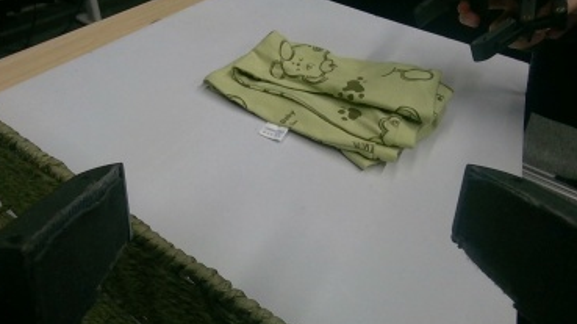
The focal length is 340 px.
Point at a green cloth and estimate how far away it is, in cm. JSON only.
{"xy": [365, 105], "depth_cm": 37.3}
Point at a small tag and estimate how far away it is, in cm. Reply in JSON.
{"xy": [274, 132], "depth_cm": 35.2}
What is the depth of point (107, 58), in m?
0.423
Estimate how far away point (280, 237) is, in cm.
27.0
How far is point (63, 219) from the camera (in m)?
0.061
